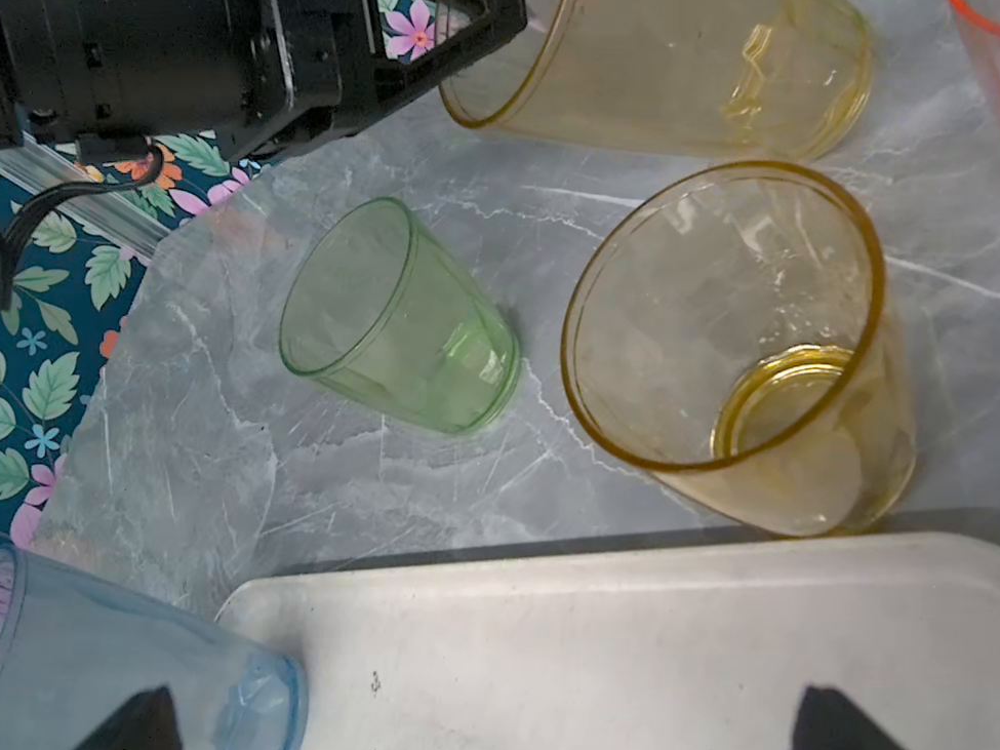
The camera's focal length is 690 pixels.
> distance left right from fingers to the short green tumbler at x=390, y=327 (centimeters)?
left: 3.2 centimeters
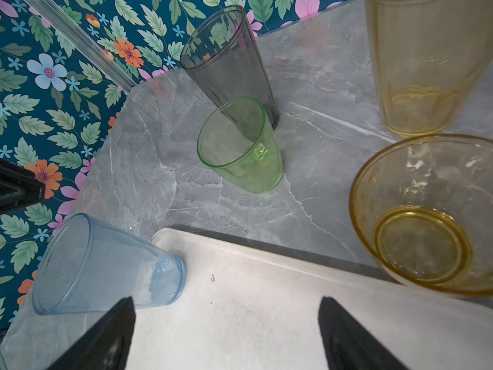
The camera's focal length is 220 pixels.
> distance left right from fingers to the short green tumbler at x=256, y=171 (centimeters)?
right: 3.7 centimeters
